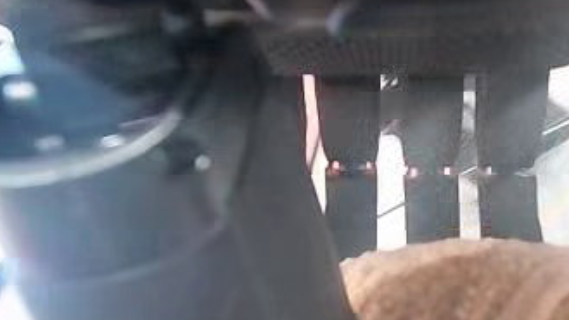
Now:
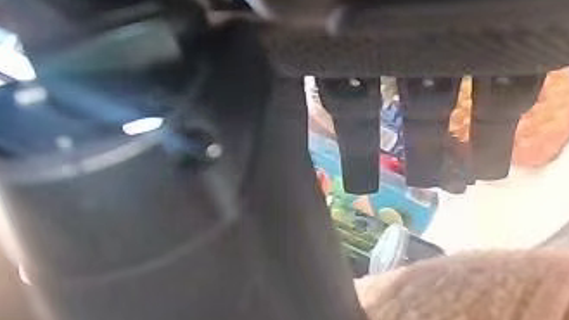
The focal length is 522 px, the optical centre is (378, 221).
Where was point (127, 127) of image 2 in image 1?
moved
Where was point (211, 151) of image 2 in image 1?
moved
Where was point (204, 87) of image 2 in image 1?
on the gripper
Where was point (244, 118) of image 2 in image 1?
on the gripper
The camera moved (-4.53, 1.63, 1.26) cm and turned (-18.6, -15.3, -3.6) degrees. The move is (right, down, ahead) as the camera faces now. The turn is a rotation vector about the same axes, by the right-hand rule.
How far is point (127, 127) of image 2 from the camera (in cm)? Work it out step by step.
Same point in image 1: it moved, so can't triangulate
Depth by eye ≈ 4.7 cm
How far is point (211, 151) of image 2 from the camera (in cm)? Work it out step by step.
Same point in image 1: it moved, so can't triangulate
Depth by eye ≈ 4.9 cm
